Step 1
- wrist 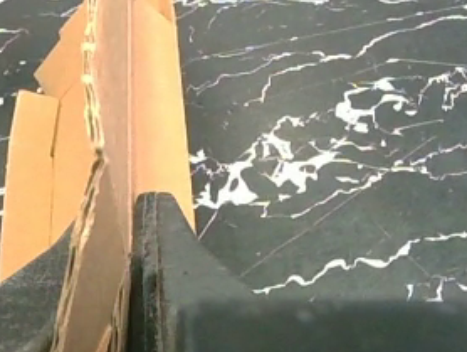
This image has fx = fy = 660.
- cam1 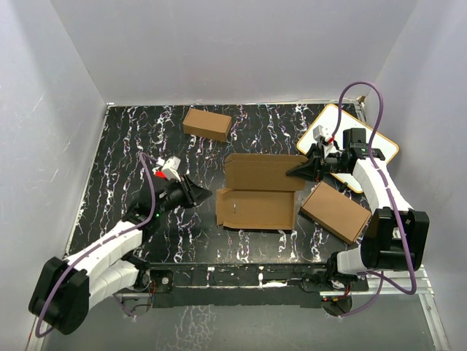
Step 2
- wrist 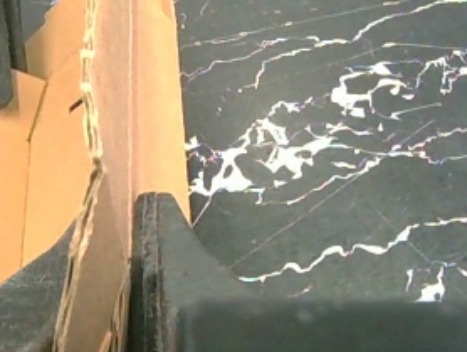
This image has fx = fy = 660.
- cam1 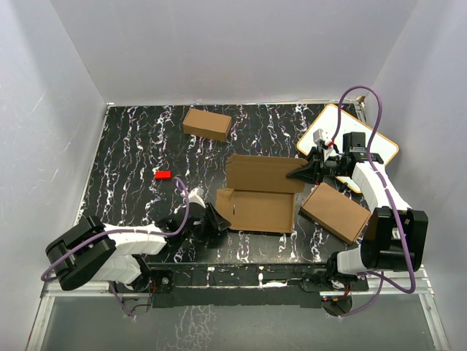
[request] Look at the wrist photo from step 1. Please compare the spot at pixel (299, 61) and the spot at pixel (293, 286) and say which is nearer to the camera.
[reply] The spot at pixel (293, 286)
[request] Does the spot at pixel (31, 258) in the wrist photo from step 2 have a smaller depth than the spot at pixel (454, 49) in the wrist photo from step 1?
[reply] Yes
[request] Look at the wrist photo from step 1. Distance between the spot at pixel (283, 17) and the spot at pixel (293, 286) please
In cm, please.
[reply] Approximately 18.6cm
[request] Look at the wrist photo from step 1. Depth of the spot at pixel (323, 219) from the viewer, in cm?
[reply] Approximately 37.0cm
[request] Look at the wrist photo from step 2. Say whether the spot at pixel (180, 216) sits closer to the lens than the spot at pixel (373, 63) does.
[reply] Yes
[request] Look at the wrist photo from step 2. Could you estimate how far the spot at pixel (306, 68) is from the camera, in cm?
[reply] Approximately 40.4cm
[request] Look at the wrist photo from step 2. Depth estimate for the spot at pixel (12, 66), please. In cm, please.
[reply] Approximately 39.1cm
